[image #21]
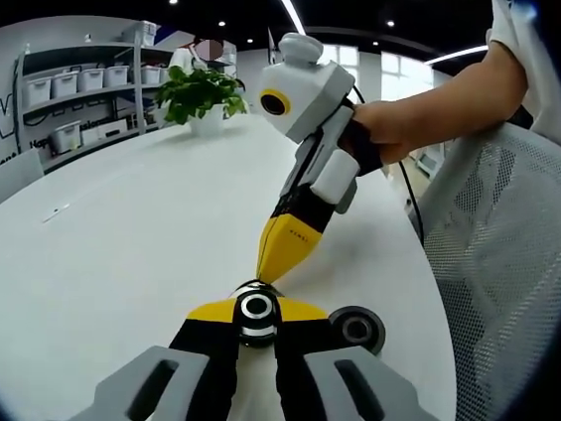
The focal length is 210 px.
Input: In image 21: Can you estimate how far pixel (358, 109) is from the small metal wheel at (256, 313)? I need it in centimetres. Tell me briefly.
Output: Best guess: 17 cm.
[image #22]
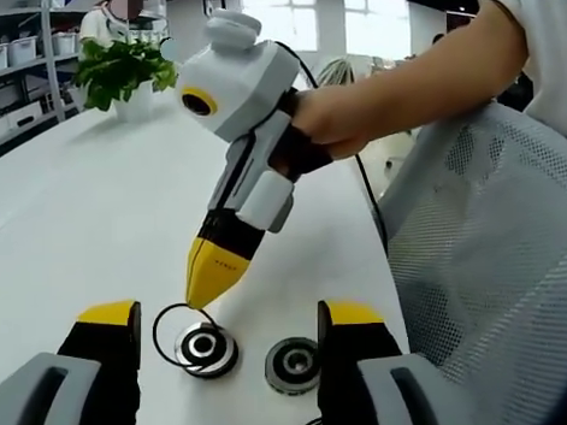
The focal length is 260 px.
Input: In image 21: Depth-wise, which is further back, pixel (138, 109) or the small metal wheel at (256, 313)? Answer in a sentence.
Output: Pixel (138, 109) is deeper.
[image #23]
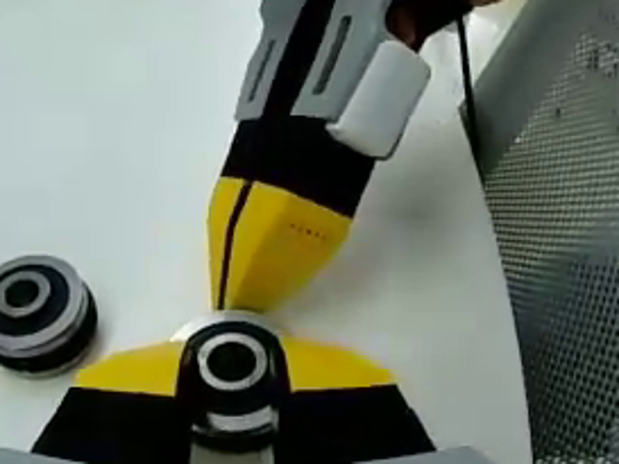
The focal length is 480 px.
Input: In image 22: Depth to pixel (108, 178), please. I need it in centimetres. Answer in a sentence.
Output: It's roughly 37 cm from the lens.
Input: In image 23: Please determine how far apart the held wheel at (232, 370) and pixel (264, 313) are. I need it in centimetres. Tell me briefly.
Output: Roughly 3 cm.
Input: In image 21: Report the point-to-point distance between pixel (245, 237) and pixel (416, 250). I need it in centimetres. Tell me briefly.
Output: approx 19 cm
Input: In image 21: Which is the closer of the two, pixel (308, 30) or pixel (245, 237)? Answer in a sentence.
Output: The nearer one is pixel (245, 237).
